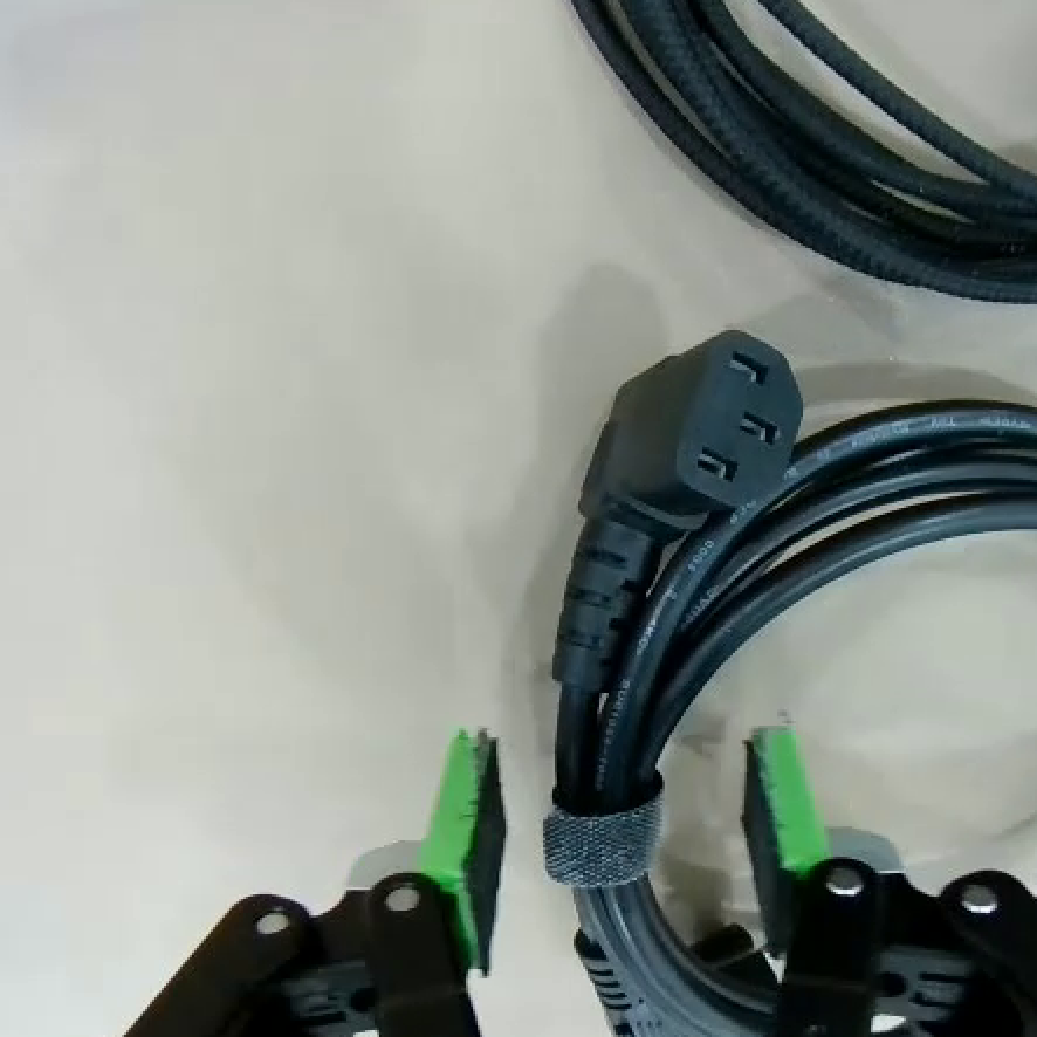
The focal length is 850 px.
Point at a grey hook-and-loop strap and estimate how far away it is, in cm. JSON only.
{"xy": [600, 839], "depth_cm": 12.8}
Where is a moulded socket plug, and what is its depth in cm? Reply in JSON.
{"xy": [698, 431], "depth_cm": 10.5}
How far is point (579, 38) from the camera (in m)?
0.12
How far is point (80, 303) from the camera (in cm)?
12.9
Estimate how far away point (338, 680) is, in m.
0.16
